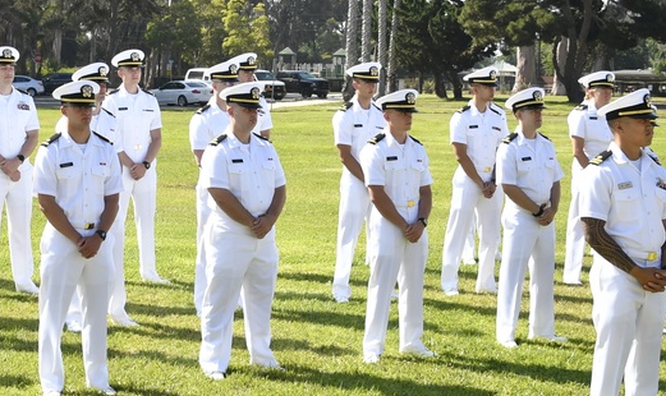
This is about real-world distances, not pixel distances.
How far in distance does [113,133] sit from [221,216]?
316 centimetres

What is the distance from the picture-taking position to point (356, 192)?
1291cm

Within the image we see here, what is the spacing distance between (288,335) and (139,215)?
278 centimetres

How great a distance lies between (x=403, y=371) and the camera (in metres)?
9.68

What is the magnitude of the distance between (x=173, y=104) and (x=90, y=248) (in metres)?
58.4

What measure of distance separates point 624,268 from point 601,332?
0.40 m

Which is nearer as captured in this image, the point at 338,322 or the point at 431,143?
the point at 338,322

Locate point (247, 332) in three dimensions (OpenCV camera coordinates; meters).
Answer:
(-0.63, 0.99, 9.64)

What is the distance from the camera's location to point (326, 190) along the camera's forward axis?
2492 centimetres

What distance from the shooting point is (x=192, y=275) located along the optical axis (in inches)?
553

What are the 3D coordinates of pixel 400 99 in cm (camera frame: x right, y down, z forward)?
(51, -75, 1007)

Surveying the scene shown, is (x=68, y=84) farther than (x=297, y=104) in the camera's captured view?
No

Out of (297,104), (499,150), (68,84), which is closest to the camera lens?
(68,84)

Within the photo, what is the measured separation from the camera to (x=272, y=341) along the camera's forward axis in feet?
34.9

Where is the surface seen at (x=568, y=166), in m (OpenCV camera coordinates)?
(5.54, -0.75, 31.79)

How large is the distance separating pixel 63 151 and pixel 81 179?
22cm

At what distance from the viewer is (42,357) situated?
8.50 meters

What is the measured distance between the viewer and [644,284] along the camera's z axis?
7.53 m

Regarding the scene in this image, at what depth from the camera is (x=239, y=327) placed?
39.2 ft

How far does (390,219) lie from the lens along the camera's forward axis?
9.84 metres

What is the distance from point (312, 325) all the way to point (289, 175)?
660 inches

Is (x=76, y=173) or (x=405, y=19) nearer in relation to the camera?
(x=76, y=173)

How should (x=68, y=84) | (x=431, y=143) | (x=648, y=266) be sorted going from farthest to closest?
1. (x=431, y=143)
2. (x=68, y=84)
3. (x=648, y=266)
